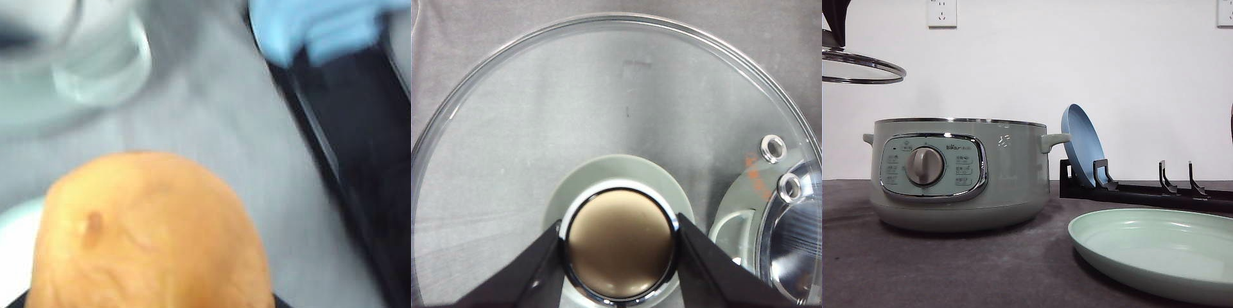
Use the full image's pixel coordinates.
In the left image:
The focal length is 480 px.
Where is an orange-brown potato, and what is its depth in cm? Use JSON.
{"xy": [151, 296], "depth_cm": 8.2}
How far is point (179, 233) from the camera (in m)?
0.089
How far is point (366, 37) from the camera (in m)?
0.459
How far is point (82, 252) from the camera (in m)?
0.089
